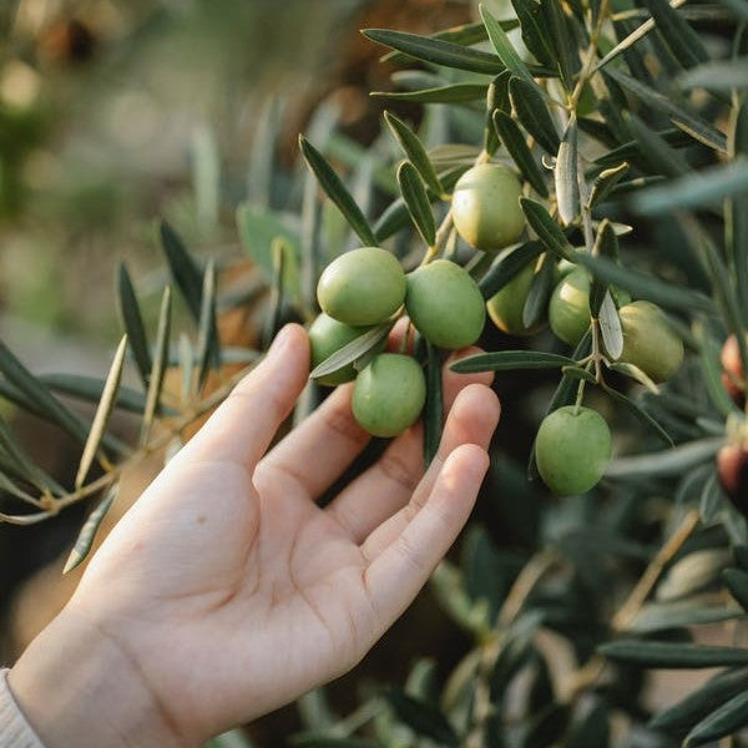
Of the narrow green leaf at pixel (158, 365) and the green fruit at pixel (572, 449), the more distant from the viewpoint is the narrow green leaf.
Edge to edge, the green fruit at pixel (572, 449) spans 2.0 centimeters.
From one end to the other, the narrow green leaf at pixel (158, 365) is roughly 4.9 centimeters.
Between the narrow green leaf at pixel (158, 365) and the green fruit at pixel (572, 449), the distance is 14.0 centimeters.
